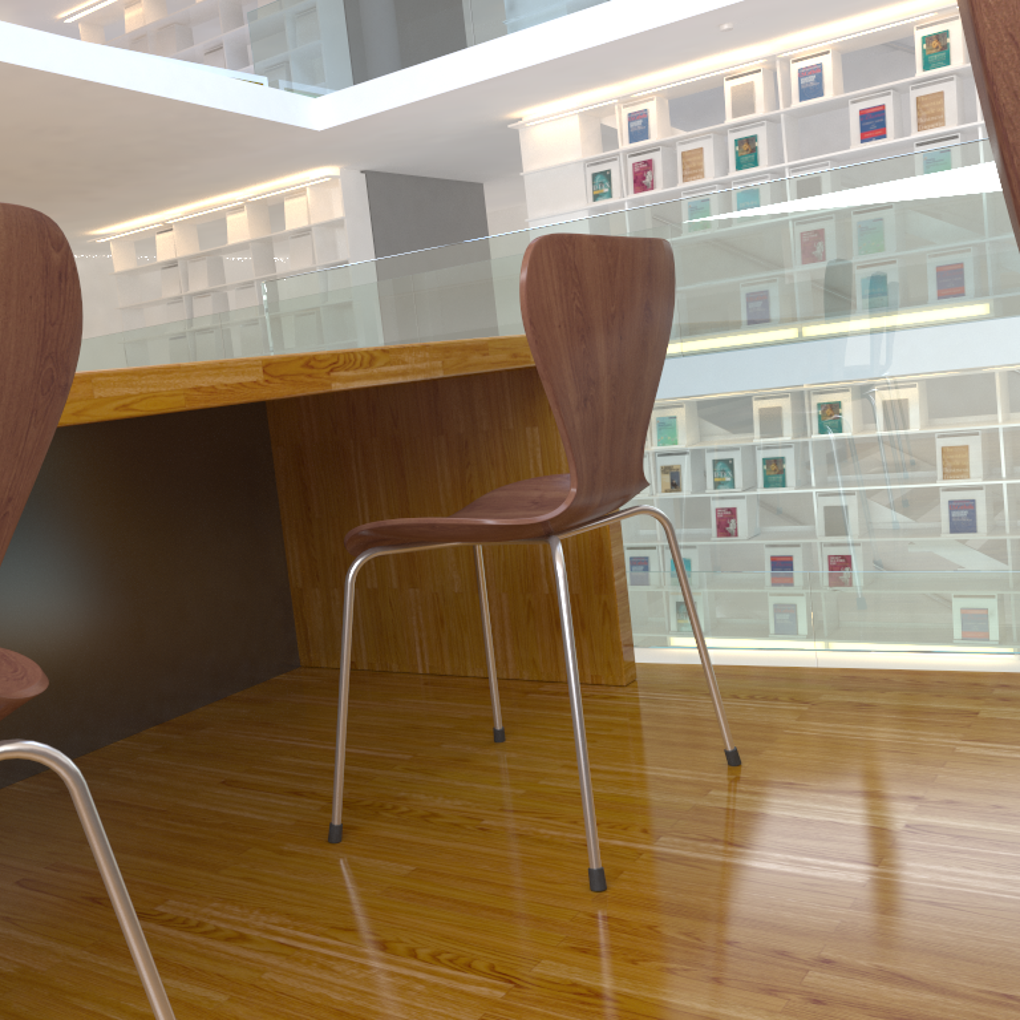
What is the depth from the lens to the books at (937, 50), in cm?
680.2
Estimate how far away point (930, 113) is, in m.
6.85
